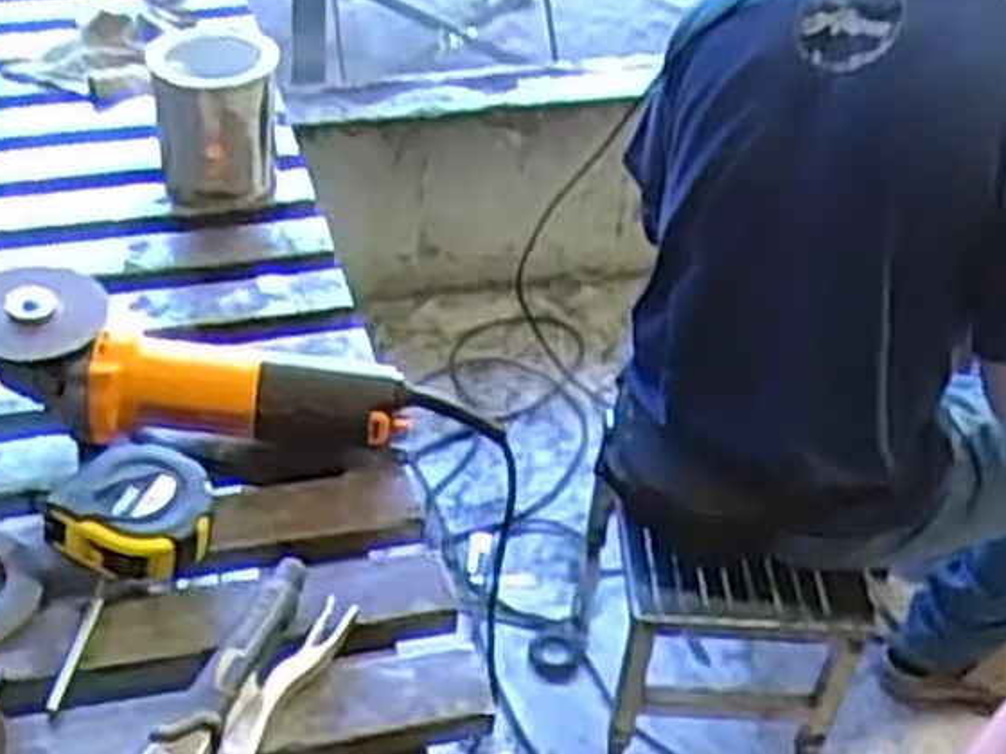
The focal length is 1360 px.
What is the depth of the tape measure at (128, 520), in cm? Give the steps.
Opposite edges: (41, 512), (215, 512)
True size ≈ 10.4 cm
Size in pixels = 215 - 41 = 174 px
Distance from the camera = focal length × true size / size in pixels = 1360 × 10.4 / 174 = 81.3 cm
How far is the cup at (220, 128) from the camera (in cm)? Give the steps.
Opposite edges: (211, 24), (211, 209)
True size ≈ 15.1 cm
Size in pixels = 209 - 24 = 185 px
Distance from the camera = focal length × true size / size in pixels = 1360 × 15.1 / 185 = 111.0 cm
